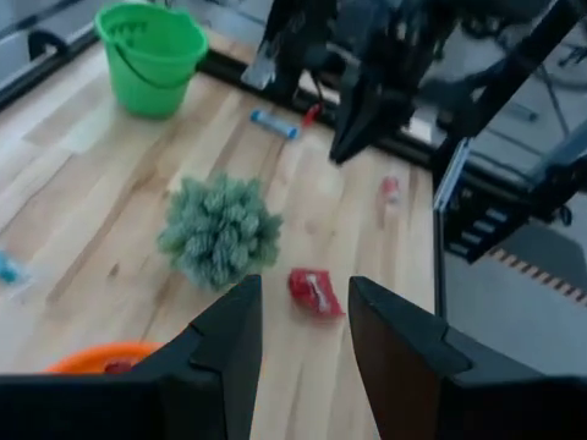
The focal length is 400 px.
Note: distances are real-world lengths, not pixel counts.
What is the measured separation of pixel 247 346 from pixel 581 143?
2.602 meters

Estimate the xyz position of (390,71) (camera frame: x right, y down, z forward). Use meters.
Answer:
(0.086, -0.133, 0.360)

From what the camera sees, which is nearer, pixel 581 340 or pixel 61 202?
pixel 61 202

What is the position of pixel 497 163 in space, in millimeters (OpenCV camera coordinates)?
(448, -125, 898)

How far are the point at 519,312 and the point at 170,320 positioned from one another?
196.1cm

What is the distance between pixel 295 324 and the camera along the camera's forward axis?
0.521m

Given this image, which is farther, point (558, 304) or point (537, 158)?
point (537, 158)

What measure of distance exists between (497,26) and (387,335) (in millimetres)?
367

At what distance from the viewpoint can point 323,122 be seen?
828 mm

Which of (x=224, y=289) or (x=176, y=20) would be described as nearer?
(x=224, y=289)

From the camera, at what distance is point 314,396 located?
46.9 cm

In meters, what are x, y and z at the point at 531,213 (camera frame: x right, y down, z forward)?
(0.504, -0.014, 0.867)

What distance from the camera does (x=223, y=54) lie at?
841 millimetres

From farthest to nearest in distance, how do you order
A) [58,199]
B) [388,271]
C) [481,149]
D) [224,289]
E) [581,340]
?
[481,149] → [581,340] → [388,271] → [58,199] → [224,289]

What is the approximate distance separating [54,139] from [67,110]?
71 mm

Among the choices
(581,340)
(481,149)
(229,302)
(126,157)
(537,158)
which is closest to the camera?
(229,302)

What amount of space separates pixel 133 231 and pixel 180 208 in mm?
122

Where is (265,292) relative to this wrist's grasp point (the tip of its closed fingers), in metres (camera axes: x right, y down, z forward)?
(-0.042, 0.079, 0.425)

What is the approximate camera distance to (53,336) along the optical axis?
0.408 meters

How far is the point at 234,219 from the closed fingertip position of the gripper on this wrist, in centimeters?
32.1

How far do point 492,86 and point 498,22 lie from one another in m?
0.420

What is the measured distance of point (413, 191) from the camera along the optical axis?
79.0cm

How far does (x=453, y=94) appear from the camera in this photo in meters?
0.335

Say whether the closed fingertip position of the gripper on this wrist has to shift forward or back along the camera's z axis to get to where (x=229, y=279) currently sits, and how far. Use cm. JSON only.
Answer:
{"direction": "forward", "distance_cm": 31.9}

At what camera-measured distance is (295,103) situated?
32.14 inches

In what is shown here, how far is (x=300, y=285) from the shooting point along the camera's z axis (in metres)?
0.554

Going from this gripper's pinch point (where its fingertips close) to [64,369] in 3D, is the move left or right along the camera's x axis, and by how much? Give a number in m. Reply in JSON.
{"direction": "left", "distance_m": 0.174}
